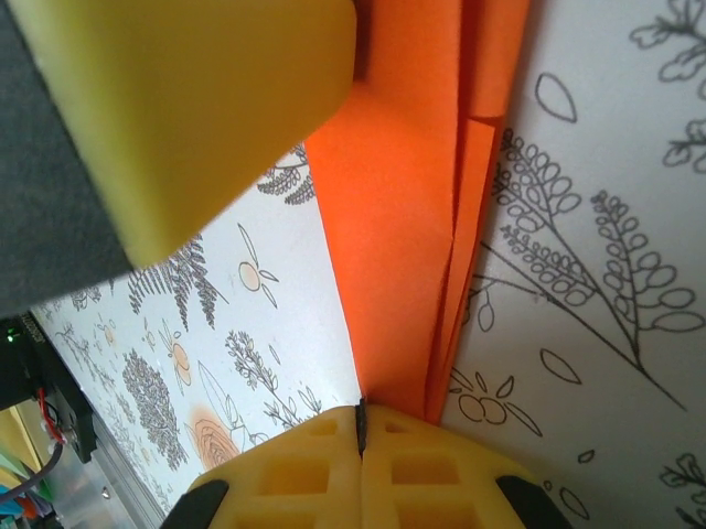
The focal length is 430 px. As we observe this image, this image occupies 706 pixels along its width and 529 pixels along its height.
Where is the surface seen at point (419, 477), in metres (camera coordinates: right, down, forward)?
(0.011, 0.036, 0.072)

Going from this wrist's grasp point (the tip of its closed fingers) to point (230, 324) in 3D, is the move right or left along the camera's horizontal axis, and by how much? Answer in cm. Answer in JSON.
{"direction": "left", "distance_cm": 3.8}

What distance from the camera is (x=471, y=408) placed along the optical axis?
0.075 m

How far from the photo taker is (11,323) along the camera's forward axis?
13.47 inches

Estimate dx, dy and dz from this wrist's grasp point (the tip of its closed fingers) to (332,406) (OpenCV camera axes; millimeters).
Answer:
(-7, -2, 10)

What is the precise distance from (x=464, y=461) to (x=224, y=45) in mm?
66

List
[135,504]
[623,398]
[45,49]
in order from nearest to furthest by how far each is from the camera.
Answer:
[45,49] < [623,398] < [135,504]

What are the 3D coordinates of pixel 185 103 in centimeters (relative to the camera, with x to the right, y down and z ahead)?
(-1.5, -1.4, 3.7)

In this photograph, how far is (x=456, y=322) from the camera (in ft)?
0.233

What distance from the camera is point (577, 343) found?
2.35 inches

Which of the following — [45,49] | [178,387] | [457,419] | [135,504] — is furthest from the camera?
[135,504]

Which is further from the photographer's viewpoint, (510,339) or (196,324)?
(196,324)

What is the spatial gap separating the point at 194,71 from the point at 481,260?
0.047 m

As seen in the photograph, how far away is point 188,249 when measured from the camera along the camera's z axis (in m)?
0.130

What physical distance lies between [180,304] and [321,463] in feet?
0.307

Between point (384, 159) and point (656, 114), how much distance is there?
3.5 cm

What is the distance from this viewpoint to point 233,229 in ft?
0.359

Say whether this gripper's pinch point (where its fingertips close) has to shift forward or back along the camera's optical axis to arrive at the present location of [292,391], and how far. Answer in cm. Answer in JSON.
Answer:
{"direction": "forward", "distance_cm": 2.0}

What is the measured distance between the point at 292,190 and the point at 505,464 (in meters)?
0.064

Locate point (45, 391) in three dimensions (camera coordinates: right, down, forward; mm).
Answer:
(-249, 102, 341)

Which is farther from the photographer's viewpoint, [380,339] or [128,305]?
[128,305]

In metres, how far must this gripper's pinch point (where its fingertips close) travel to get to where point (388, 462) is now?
0.026

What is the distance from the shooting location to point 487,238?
0.064 meters

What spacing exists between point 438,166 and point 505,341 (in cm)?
2.9

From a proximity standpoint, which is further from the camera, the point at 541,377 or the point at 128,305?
the point at 128,305

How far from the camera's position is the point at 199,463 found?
0.589 ft

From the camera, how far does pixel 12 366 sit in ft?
1.063
